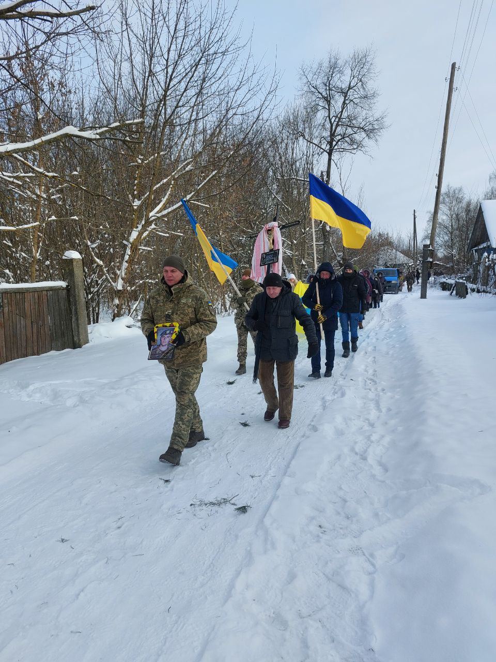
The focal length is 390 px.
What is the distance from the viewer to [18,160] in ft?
18.5

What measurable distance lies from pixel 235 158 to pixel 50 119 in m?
4.32

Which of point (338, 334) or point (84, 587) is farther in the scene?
point (338, 334)

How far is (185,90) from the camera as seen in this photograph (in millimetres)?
8523

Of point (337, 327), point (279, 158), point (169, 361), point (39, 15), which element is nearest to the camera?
point (169, 361)

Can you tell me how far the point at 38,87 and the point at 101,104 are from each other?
427cm

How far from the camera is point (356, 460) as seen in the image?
368 centimetres

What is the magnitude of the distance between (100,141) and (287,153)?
36.2 ft

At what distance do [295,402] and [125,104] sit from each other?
28.7 ft

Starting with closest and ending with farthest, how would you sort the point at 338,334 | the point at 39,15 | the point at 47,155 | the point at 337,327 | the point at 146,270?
the point at 39,15
the point at 337,327
the point at 47,155
the point at 338,334
the point at 146,270

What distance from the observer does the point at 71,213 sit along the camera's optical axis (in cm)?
1020

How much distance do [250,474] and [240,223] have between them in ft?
53.4

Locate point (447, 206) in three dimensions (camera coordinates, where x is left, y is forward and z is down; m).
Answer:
(-27.80, 54.12, -17.37)

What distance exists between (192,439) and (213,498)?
3.45 feet

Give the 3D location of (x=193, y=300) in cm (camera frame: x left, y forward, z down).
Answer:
(53, 379, -29)

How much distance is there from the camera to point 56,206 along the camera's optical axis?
1029 centimetres

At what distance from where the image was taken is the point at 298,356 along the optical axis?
8391mm

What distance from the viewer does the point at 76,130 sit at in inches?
200

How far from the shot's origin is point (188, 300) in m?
3.78

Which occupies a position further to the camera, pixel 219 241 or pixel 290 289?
pixel 219 241

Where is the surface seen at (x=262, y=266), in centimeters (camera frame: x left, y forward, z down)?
(-32, 862, -143)

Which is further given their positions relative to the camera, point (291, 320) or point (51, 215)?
point (51, 215)

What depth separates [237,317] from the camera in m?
7.14
